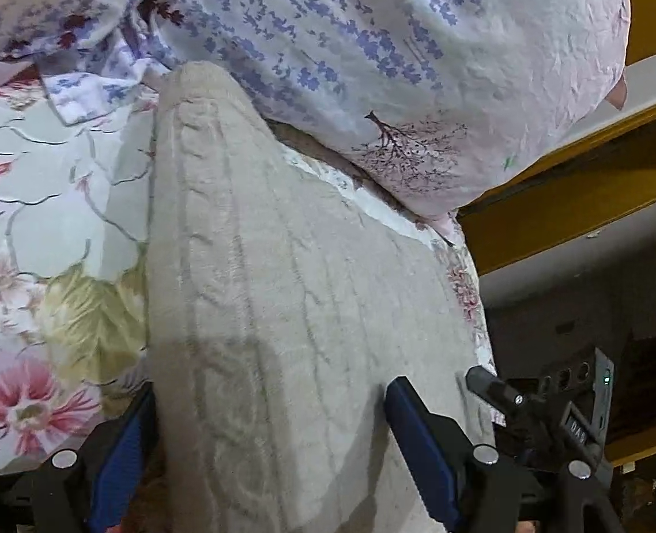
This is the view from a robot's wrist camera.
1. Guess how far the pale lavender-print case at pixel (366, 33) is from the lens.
About 6.8 in
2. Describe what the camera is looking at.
A beige cable-knit item lies on a bed with floral bedding, next to a pillow in a white case with a floral and tree print. Black gripper jaws with blue pads reach in from the bottom, and another black device is visible at the lower right. Yellowish-brown wooden boards run along the right side.
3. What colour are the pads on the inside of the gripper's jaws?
The pads are blue.
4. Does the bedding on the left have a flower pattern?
Yes, it does.
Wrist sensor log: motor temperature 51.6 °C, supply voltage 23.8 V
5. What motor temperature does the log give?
51.6 °C
